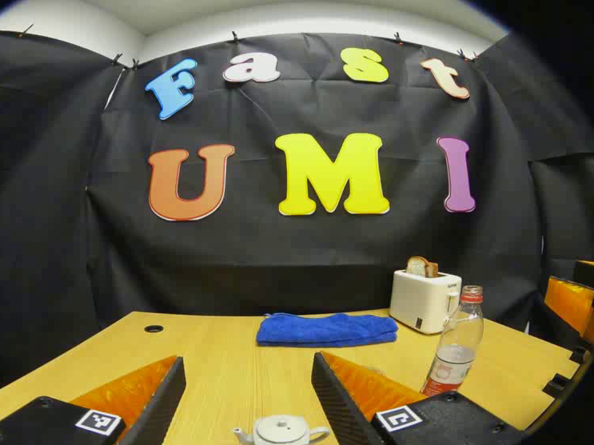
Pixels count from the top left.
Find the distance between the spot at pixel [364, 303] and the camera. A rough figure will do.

About 31 in

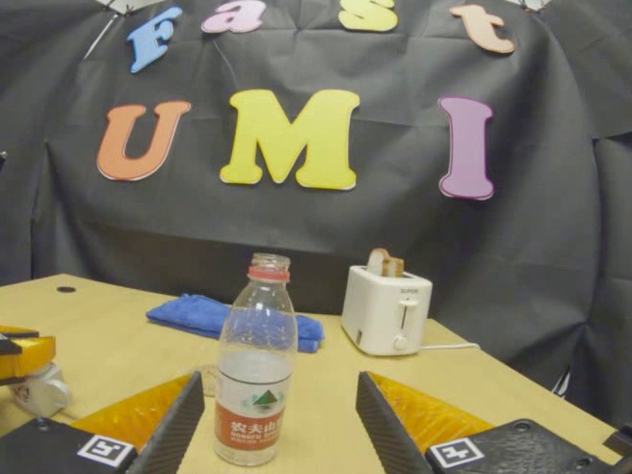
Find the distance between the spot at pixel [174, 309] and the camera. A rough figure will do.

About 23 in

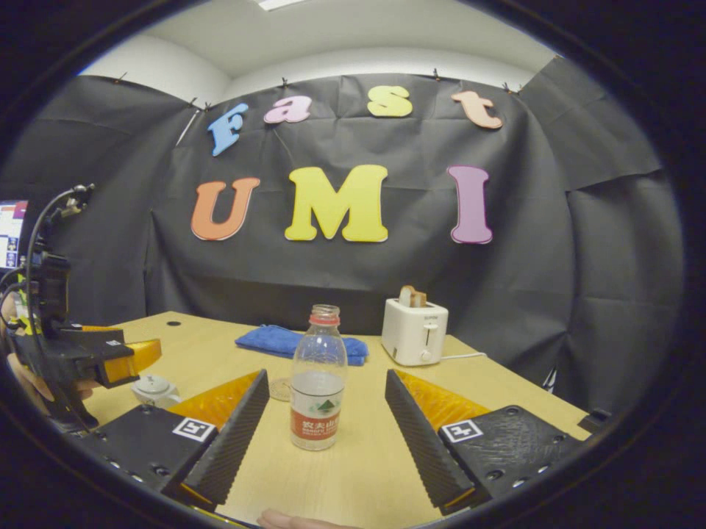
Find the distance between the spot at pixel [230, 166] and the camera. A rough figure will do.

About 36 in

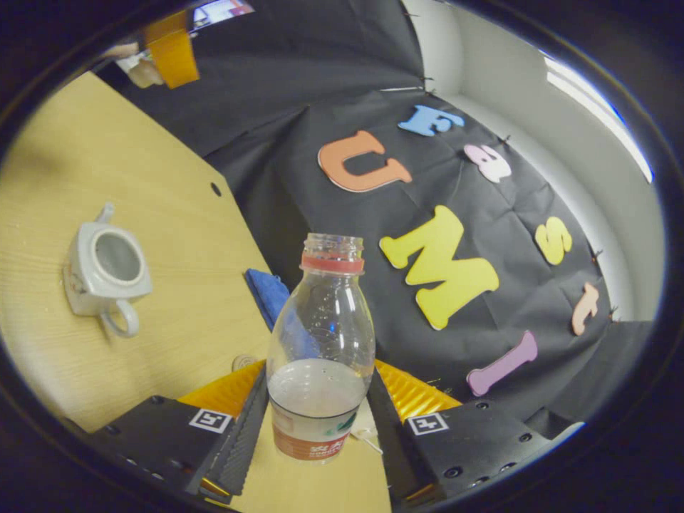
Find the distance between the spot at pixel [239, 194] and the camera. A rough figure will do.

About 33 in

